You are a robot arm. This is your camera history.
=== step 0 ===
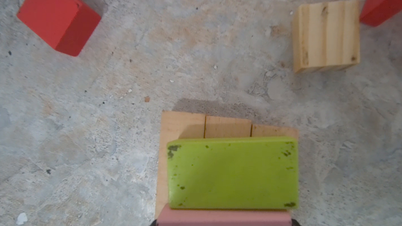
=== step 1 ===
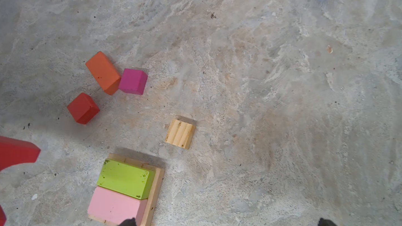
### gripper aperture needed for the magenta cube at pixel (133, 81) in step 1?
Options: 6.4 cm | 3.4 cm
3.4 cm

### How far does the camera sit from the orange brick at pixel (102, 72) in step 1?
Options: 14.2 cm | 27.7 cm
27.7 cm

